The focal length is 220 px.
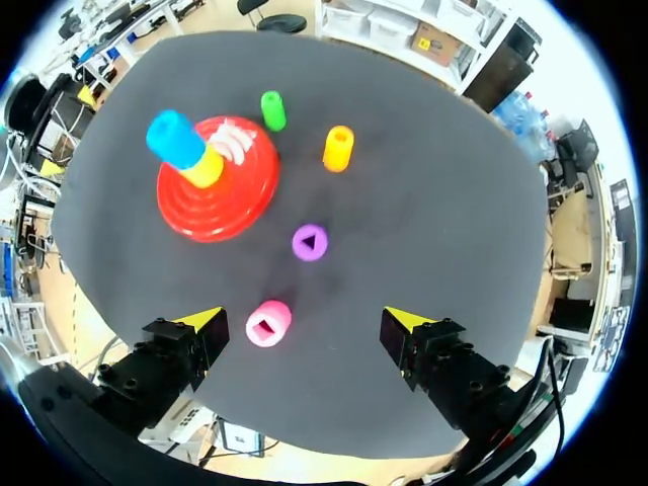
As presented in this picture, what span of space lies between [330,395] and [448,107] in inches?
18.87

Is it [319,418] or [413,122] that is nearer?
[319,418]

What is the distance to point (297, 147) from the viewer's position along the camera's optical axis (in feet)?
0.847

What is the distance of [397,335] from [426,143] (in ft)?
0.922

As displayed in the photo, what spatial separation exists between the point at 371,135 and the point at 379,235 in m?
0.137

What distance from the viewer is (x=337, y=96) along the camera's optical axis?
26.9 centimetres

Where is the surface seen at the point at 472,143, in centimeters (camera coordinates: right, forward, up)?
(26.8, 25.7, 15.6)

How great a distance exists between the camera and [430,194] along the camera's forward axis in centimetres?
24.8

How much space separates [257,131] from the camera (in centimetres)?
23.8

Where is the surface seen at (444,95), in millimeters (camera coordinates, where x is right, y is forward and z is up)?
(243, 270, 257)

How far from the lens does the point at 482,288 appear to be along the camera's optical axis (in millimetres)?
227

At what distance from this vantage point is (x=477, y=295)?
0.226 m

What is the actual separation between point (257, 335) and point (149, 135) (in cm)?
21.1

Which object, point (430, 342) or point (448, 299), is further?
point (448, 299)

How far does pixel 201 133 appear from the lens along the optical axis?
0.239 metres

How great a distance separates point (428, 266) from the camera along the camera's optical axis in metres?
0.235
